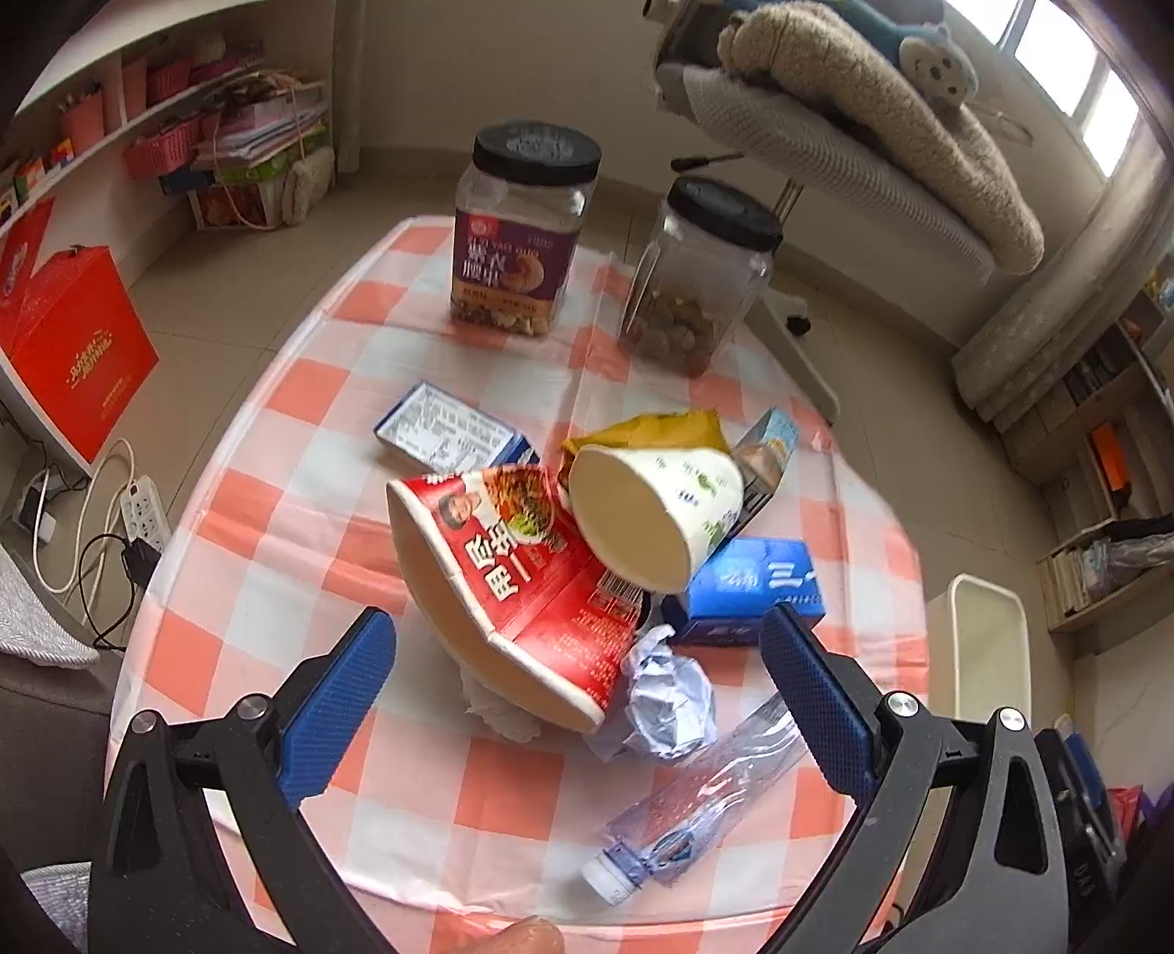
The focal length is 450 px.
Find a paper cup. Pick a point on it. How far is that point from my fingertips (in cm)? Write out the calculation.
Where the fingertips would meet: pixel (577, 603), depth ≈ 13.1 cm
Paper cup: pixel (654, 514), depth ≈ 20.9 cm
Ahead = object depth - fingertip depth = 20.9 - 13.1 = 7.8 cm
Right of the fingertips ≈ 3.6 cm
Down from the fingertips ≈ -2.1 cm
Distance = √(ahead² + right² + down²) = √(7.8² + 3.6² + (-2.1)²) = 8.8 cm
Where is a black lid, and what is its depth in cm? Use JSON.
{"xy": [527, 153], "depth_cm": 25.3}
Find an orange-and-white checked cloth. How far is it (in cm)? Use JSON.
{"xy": [458, 833], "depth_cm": 19.6}
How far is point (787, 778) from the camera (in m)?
0.239
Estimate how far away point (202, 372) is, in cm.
60.7
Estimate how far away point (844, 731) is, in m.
0.064
